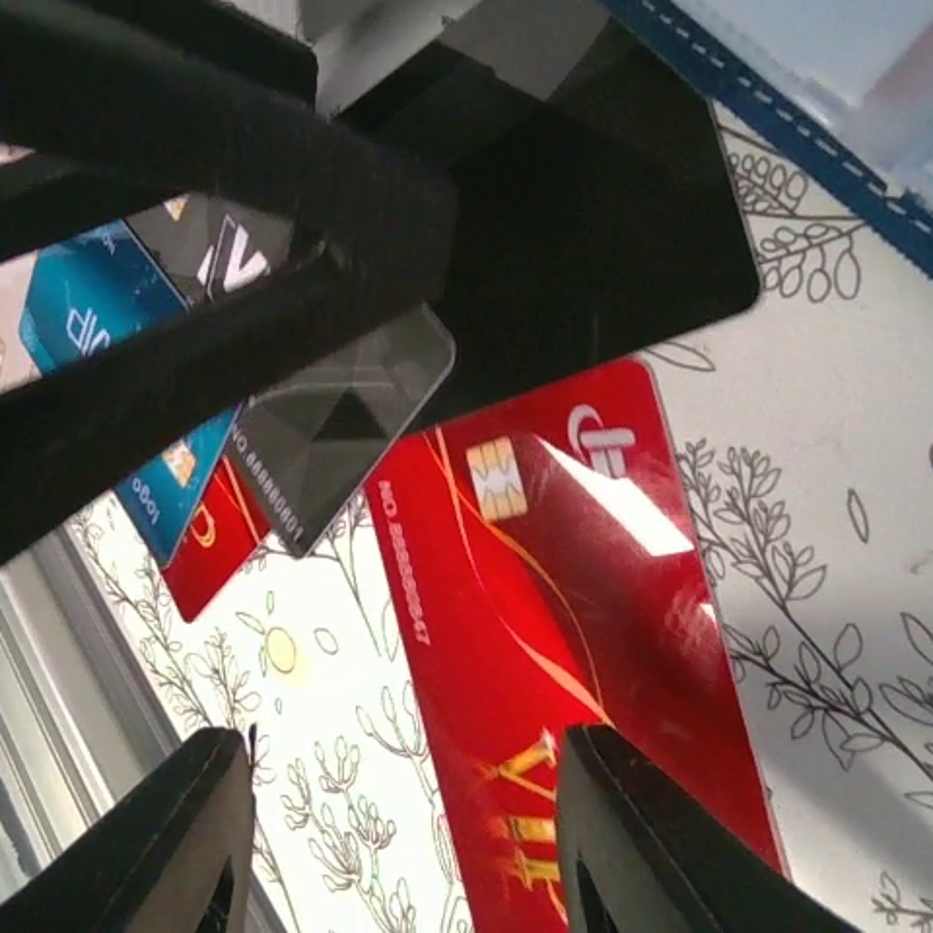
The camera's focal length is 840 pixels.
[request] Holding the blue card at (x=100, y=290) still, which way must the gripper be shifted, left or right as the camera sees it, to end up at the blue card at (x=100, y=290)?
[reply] Left.
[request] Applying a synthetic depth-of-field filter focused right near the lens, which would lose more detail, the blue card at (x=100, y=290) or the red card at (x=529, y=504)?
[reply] The blue card.
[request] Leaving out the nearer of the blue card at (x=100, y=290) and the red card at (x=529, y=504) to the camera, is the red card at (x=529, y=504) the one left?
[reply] No.
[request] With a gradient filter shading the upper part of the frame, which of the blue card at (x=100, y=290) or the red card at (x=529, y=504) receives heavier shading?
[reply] The blue card.
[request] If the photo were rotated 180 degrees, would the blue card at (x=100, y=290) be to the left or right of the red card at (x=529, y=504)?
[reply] Right.
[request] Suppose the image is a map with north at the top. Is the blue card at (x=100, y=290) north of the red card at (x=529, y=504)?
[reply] Yes.
